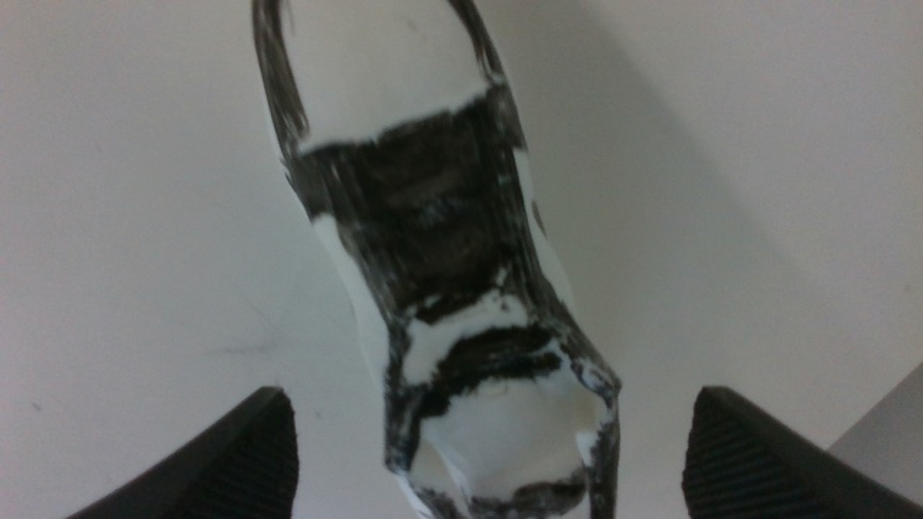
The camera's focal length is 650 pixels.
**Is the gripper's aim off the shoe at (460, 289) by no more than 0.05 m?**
yes

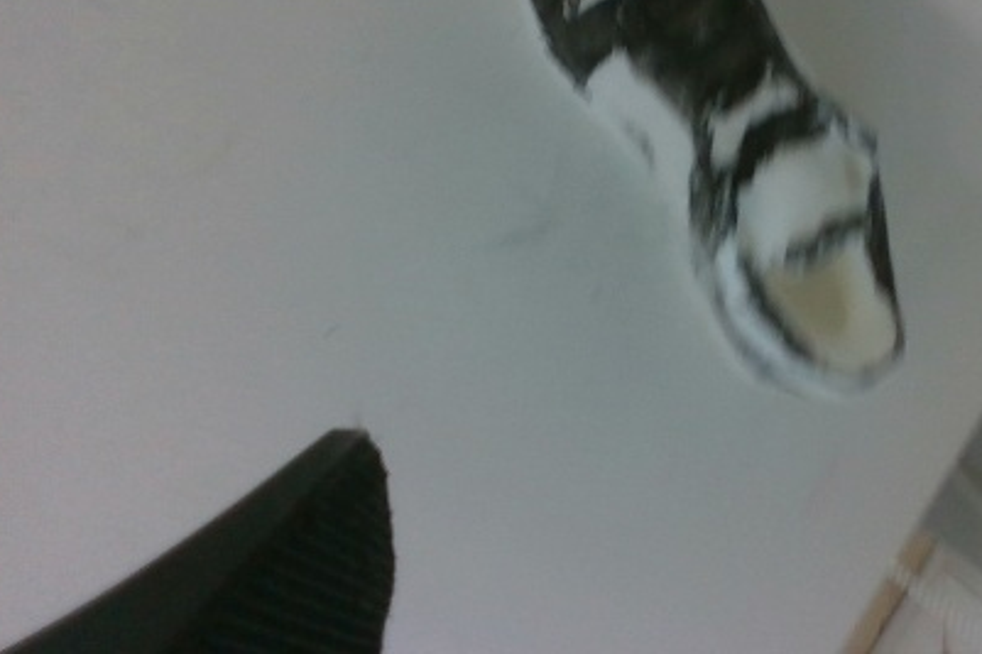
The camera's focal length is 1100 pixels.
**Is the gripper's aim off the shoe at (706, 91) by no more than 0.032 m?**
yes

